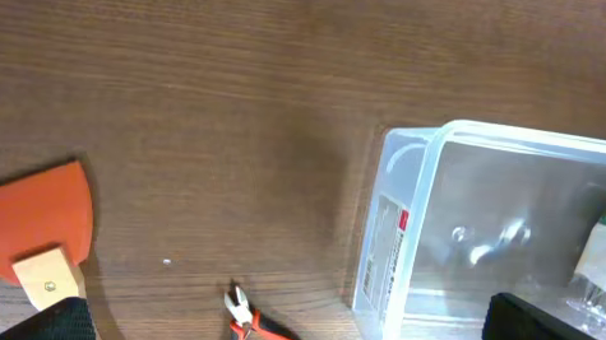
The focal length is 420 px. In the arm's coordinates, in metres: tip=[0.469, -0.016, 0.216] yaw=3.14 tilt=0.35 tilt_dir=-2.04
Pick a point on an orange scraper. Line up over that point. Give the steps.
Orange scraper: pixel (19, 223)
Spot straight below the gripper: (241, 173)
Error right in the image ≈ -0.157 m
Error up in the image ≈ -0.032 m
Image right, in the arm's axes = (cos(yaw), sin(yaw)) = (cos(3.14), sin(3.14)) = (-1.000, 0.002)
Image up, in the arm's axes = (-sin(yaw), cos(yaw)) = (-0.002, -1.000)
Move = error right × image right + error up × image up = -0.157 × (-1.000, 0.002) + (-0.032) × (-0.002, -1.000) = (0.157, 0.032) m
Target = tip + move = (0.469, -0.016) + (0.157, 0.032) = (0.626, 0.016) m
Distance to move = √(0.157² + 0.032²) = 0.160 m
Lined up to begin with (within 0.02 m)? 0.160 ≥ 0.02, so no
